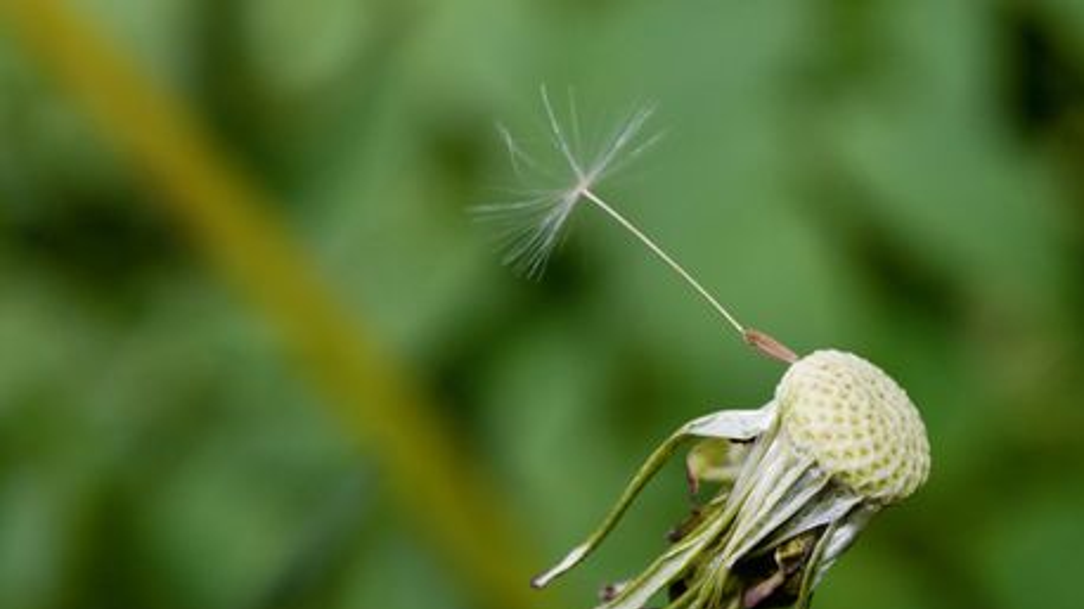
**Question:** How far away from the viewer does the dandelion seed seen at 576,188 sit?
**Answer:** 6.7in

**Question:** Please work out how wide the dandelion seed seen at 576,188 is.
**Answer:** 0.4in

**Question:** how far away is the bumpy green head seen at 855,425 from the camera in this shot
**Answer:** 5.5in

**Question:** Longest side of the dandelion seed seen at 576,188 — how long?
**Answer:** 0.8in

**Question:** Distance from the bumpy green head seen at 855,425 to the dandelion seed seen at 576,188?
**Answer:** 1.4in

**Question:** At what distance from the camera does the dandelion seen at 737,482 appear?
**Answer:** 5.6in

